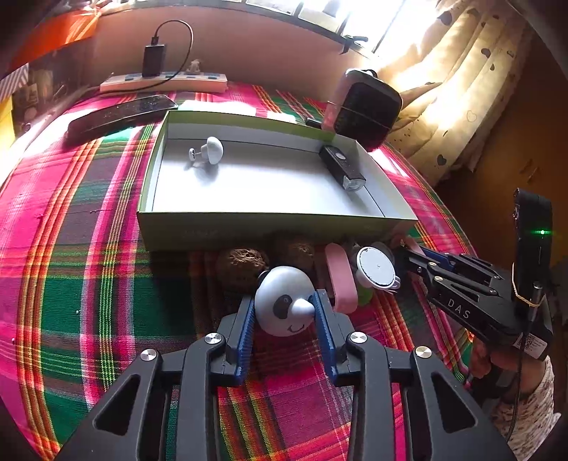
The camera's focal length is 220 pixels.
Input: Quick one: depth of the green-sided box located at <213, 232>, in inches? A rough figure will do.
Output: It's about 5 in away.
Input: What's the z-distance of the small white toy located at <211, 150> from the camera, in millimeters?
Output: It's roughly 175 mm from the lens.
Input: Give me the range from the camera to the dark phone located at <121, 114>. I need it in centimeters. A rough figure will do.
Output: 19 cm, roughly.
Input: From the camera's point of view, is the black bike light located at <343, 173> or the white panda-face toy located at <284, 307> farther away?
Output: The black bike light sits farther back.
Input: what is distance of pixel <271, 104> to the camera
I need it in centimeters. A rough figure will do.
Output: 36 cm from the camera.
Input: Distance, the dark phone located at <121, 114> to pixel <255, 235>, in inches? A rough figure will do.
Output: Straight line: 10 in.
